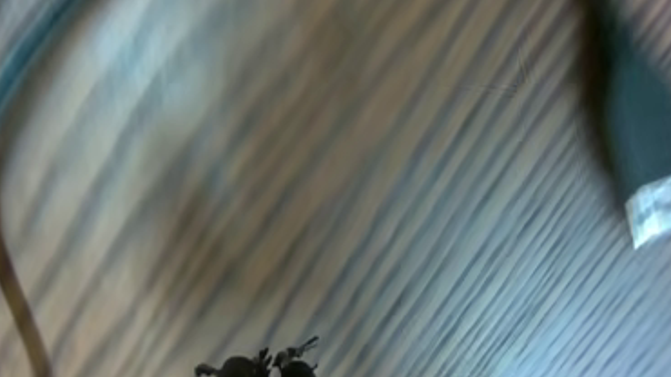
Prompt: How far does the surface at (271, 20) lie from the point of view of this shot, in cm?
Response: 11.9

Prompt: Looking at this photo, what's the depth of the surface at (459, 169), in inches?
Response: 5.1

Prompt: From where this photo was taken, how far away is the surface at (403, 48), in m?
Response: 0.123

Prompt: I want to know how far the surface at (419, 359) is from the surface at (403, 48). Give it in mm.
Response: 73

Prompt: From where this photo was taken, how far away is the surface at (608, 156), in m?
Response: 0.132

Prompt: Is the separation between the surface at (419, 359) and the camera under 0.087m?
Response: No.

